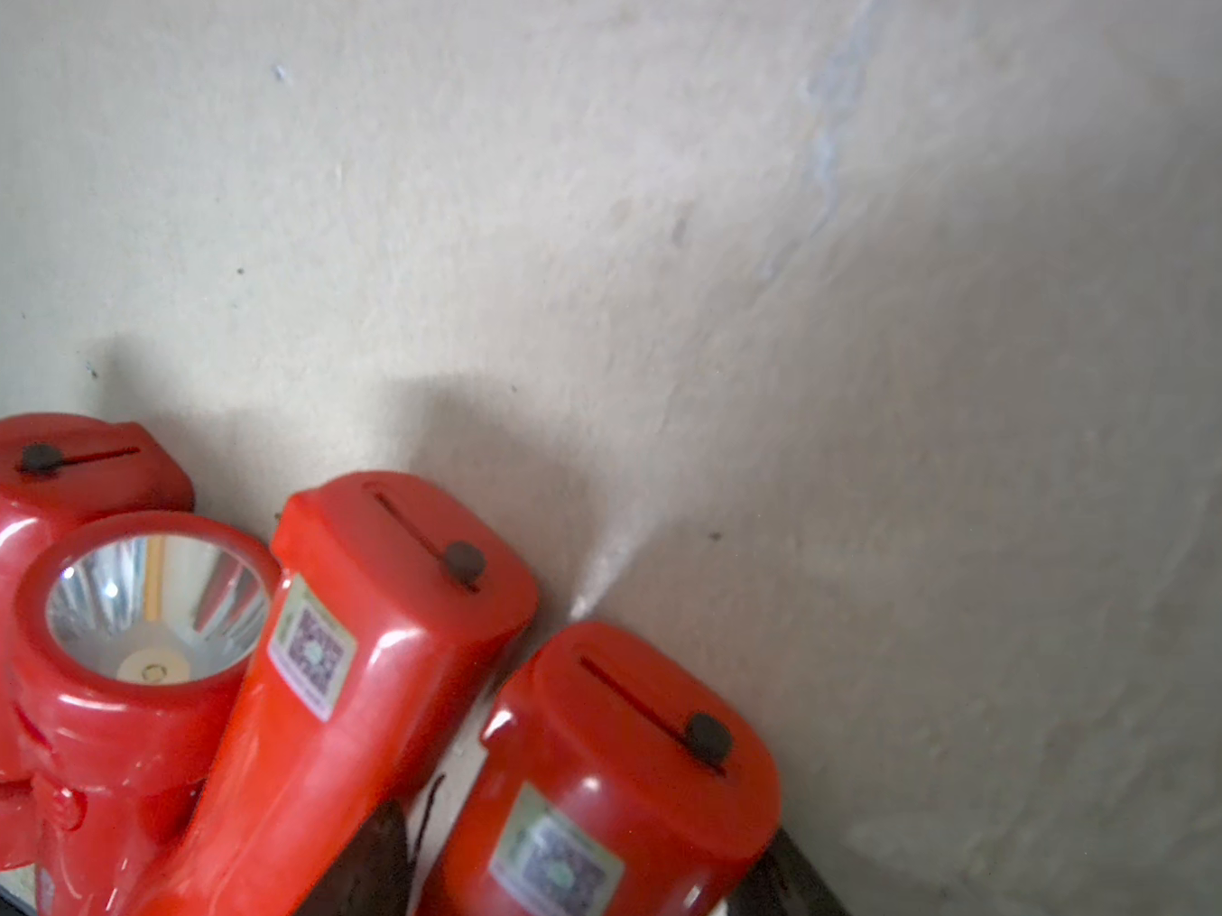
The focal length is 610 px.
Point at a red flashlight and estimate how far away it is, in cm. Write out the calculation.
Pixel: (617, 821)
Edges: (458, 819), (706, 914)
Size in the image = sqrt((706 - 458)**2 + (914 - 819)**2) = 266 px
Real size ~ 3.4 cm
Distance from the camera = focal length * real size / size in the image = 610 * 3.4 / 266 = 7.8 cm
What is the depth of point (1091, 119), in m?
0.06
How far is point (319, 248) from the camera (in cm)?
10.8
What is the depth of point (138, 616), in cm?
11.4
